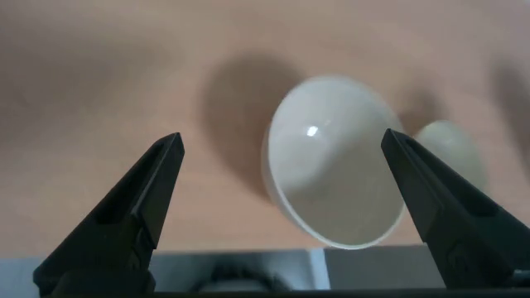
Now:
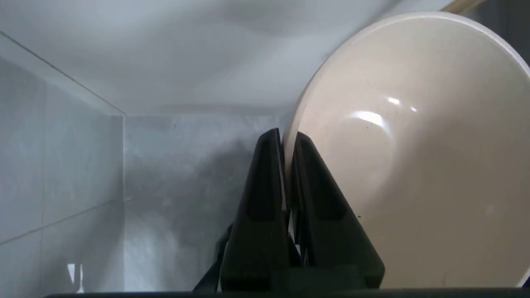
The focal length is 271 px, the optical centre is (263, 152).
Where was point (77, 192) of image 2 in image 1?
out of view
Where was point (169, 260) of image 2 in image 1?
out of view
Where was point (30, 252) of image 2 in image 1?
out of view
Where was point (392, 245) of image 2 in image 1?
out of view
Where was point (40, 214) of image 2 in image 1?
out of view
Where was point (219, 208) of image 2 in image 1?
out of view
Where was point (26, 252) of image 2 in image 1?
out of view
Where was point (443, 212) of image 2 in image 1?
out of view
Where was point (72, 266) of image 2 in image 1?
out of view
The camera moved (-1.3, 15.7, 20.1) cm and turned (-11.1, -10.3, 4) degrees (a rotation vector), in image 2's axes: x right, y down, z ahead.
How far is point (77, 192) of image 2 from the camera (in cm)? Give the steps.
In image 1: out of view, so can't triangulate
Estimated depth: about 48.1 cm
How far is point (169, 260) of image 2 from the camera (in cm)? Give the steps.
In image 1: out of view, so can't triangulate
Estimated depth: about 78.2 cm
